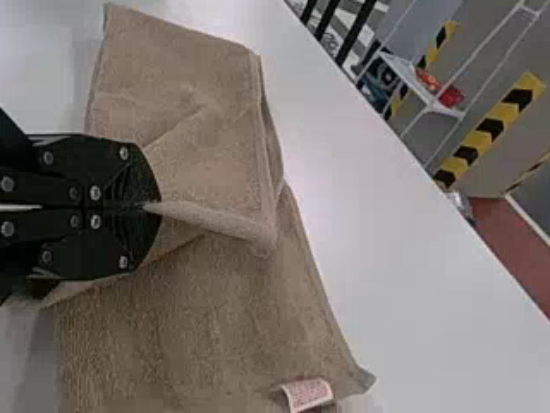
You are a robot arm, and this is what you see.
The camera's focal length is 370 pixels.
what is distance of the spot at pixel <415, 42> to the camera
Roughly is fine.
Answer:
around 2.4 m
How far is the spot at pixel <492, 123> to the spot at pixel <446, 100>? Roughly is fine.
Answer:
around 0.3 m
Can you tell how far the spot at pixel <449, 178> is from the camera? Roughly is fine.
Answer:
around 2.2 m
Identify whichever of the spot at pixel <492, 123> and the spot at pixel <215, 71> lies farther from the camera.
Answer:
the spot at pixel <492, 123>
What distance is the spot at pixel <537, 109> from the camera at? Roughly is fine.
Answer:
around 1.9 m
Which is farther away in this picture, the spot at pixel <446, 100> or the spot at pixel <45, 384>?
Answer:
the spot at pixel <446, 100>
